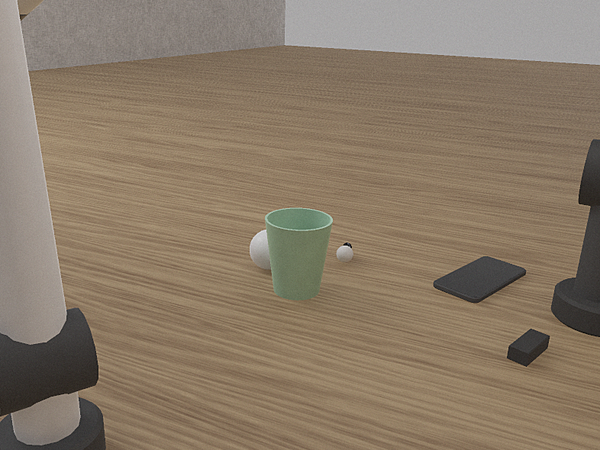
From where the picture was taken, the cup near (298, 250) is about 0.730 m away.
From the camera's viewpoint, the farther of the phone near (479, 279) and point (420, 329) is the phone near (479, 279).
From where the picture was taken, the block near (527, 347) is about 0.641 m away.
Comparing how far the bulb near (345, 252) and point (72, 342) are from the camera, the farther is the bulb near (345, 252).
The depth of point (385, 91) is 2.669 m.
